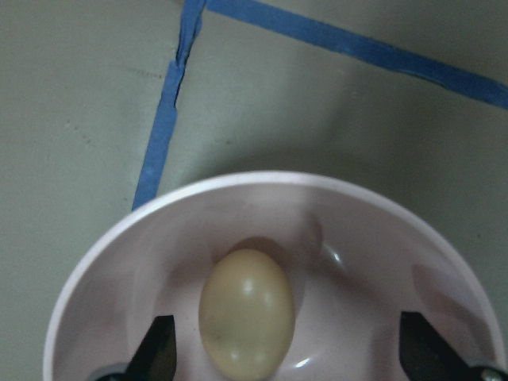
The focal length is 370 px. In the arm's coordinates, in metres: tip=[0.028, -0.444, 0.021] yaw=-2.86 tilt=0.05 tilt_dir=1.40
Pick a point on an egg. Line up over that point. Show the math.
Egg: pixel (246, 303)
Spot straight below the gripper: (284, 323)
Error right in the picture ~ -0.016 m
Error up in the picture ~ 0.014 m
Picture right, in the arm's axes = (cos(yaw), sin(yaw)) = (cos(-2.86), sin(-2.86)) = (-0.961, -0.278)
Picture up, in the arm's axes = (-sin(yaw), cos(yaw)) = (0.278, -0.961)
Move = error right * picture right + error up * picture up = -0.016 * (-0.961, -0.278) + 0.014 * (0.278, -0.961) = (0.019, -0.009) m
Goal = tip + move = (0.028, -0.444) + (0.019, -0.009) = (0.047, -0.453) m
Distance to move = sqrt(0.019**2 + (-0.009)**2) = 0.021 m
Lined up to begin with (within 0.02 m)? 0.021 >= 0.02, so no
